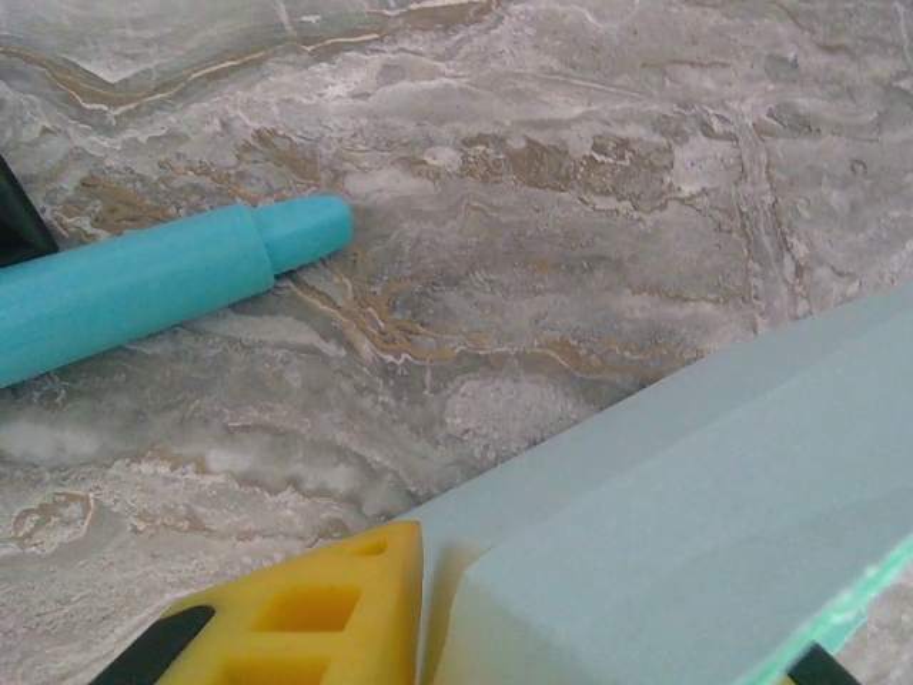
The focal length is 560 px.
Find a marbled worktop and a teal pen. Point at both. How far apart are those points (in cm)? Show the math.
Marbled worktop: pixel (571, 187), depth: about 27.1 cm
Teal pen: pixel (159, 278), depth: about 17.6 cm
Offset in the image plane: about 15.9 cm
Depth offset = 27.1 - 17.6 = 9.5 cm
Total distance = sqrt(offset in the image plane^2 + depth offset^2) = sqrt(15.9^2 + 9.5^2) = 18.5 cm
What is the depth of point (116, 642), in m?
0.17
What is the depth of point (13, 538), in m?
0.17
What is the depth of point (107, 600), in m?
0.17
